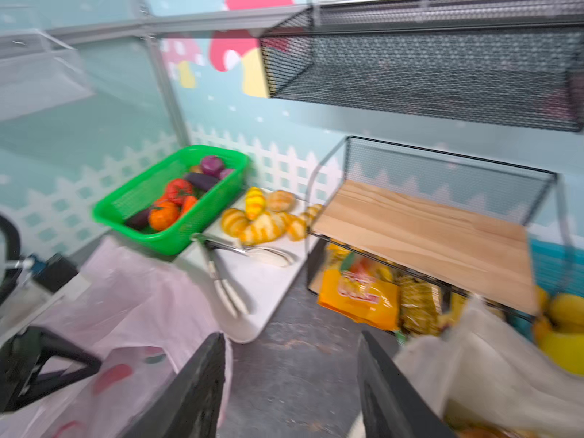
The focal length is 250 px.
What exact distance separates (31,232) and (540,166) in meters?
1.072

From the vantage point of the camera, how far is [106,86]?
0.641 meters

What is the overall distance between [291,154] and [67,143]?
0.570 m

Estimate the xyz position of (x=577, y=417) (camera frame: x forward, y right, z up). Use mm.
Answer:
(171, 191, -124)

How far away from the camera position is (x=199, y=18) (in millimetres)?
540

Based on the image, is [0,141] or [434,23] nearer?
[434,23]

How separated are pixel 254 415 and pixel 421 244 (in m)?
0.337

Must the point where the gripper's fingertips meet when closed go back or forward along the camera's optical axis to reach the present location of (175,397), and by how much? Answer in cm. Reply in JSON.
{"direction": "back", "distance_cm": 3.1}

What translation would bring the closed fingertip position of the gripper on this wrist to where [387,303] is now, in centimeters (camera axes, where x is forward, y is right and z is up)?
(29.8, 15.3, -7.7)

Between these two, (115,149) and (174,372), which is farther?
(115,149)

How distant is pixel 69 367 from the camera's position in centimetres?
30.8

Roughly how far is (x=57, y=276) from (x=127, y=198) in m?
0.443

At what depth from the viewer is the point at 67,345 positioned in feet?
0.974

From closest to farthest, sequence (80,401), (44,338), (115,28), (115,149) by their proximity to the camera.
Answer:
(44,338) → (80,401) → (115,28) → (115,149)

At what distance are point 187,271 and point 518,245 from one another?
1.960 ft

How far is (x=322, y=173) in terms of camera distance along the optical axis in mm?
636

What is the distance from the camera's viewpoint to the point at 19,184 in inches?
22.16

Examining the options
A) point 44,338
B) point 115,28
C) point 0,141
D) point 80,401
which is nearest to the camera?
point 44,338

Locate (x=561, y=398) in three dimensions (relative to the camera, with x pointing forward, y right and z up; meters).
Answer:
(0.173, 0.183, -0.114)

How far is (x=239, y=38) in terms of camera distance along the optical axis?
0.554 m

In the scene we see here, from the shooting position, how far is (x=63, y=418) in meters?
0.380

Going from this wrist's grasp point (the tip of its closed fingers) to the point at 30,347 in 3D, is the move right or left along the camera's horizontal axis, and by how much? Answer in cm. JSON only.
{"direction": "left", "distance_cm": 26.9}

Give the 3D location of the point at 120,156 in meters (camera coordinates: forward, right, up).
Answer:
(0.722, -0.511, 0.174)

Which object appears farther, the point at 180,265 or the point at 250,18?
the point at 180,265

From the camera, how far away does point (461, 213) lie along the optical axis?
400mm

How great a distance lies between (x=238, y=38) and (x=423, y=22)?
0.399 meters

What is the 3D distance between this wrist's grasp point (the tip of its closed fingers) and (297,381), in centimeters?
35.6
